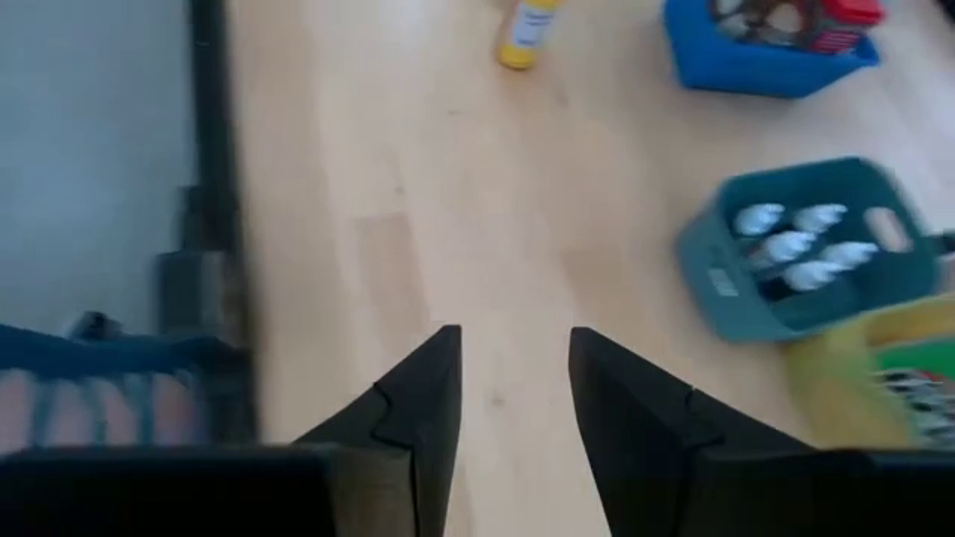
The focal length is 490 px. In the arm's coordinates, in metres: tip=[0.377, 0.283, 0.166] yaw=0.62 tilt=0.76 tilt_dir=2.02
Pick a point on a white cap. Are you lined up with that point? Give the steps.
White cap: at (816, 217)
Going straight down, the gripper lands at: (443, 416)
Offset right in the image ≈ 0.250 m
Offset up in the image ≈ 0.130 m
Image right, in the arm's axes = (cos(yaw), sin(yaw)) = (cos(0.62), sin(0.62)) = (0.814, 0.581)
Image up, in the arm's axes = (-sin(yaw), cos(yaw)) = (-0.581, 0.814)
Move = offset right × image right + offset up × image up = 0.250 × (0.814, 0.581) + 0.130 × (-0.581, 0.814) = (0.128, 0.251) m
New position = tip + move = (0.377, 0.283) + (0.128, 0.251) = (0.505, 0.534) m
Length of the move = √(0.128² + 0.251²) = 0.282 m
Lined up (within 0.02 m)? 0.282 ≥ 0.02, so no
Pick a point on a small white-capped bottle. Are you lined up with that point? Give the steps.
Small white-capped bottle: at (846, 254)
Going straight down, the gripper lands at: (443, 416)
Offset right in the image ≈ 0.264 m
Offset up in the image ≈ 0.104 m
Image right, in the arm's axes = (cos(yaw), sin(yaw)) = (cos(0.62), sin(0.62)) = (0.814, 0.581)
Image up, in the arm's axes = (-sin(yaw), cos(yaw)) = (-0.581, 0.814)
Move = offset right × image right + offset up × image up = 0.264 × (0.814, 0.581) + 0.104 × (-0.581, 0.814) = (0.154, 0.238) m
New position = tip + move = (0.377, 0.283) + (0.154, 0.238) = (0.531, 0.521) m
Length of the move = √(0.154² + 0.238²) = 0.283 m
Lined up (within 0.02 m)? 0.283 ≥ 0.02, so no
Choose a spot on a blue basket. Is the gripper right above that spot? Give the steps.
Blue basket: at (721, 64)
Going straight down, the gripper lands at: (443, 416)
Offset right in the image ≈ 0.201 m
Offset up in the image ≈ 0.254 m
Image right, in the arm's axes = (cos(yaw), sin(yaw)) = (cos(0.62), sin(0.62)) = (0.814, 0.581)
Image up, in the arm's axes = (-sin(yaw), cos(yaw)) = (-0.581, 0.814)
Move = offset right × image right + offset up × image up = 0.201 × (0.814, 0.581) + 0.254 × (-0.581, 0.814) = (0.016, 0.324) m
New position = tip + move = (0.377, 0.283) + (0.016, 0.324) = (0.393, 0.607) m
Length of the move = √(0.016² + 0.324²) = 0.324 m
Lined up (within 0.02 m)? 0.324 ≥ 0.02, so no
